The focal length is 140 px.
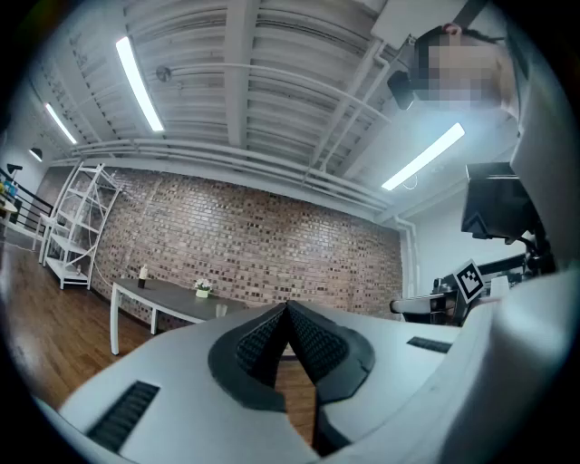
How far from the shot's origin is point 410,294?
5.960ft

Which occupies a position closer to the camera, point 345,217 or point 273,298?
point 273,298

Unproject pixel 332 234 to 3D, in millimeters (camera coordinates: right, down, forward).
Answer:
(691, 76, 2161)

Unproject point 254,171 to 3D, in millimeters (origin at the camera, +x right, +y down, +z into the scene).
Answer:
(-518, -853, 1890)

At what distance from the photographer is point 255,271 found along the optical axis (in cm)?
170.8

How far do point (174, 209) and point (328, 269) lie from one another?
2.461 meters

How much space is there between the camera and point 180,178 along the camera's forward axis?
5.929 feet

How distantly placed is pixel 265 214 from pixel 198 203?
3.381ft

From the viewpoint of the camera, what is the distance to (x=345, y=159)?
1.899 m

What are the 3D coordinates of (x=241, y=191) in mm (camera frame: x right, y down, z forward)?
(-737, -585, 2000)

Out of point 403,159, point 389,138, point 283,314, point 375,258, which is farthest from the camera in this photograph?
point 375,258

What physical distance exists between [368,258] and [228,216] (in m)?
2.395

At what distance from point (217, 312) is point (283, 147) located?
2218mm

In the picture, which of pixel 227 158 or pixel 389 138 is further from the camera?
pixel 227 158

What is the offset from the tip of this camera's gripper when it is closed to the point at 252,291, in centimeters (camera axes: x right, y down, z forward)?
(-47.9, 73.3, 151.0)

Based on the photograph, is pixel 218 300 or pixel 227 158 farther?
pixel 227 158

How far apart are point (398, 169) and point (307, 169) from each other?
1.557m

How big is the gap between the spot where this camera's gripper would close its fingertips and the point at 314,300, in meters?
1.935

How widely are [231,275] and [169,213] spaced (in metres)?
1.300

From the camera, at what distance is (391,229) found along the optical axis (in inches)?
101.90

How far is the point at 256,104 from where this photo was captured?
1.356 m

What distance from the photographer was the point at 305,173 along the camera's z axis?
72.04 inches

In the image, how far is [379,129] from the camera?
1.200 metres

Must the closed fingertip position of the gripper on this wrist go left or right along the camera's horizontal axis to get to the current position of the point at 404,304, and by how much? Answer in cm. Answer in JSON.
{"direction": "right", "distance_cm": 19.2}

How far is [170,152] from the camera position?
1.591 metres

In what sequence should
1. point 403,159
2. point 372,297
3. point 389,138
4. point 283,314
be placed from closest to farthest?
point 283,314 → point 389,138 → point 403,159 → point 372,297

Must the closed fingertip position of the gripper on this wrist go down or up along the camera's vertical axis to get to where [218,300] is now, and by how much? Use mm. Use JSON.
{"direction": "down", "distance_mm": 734}
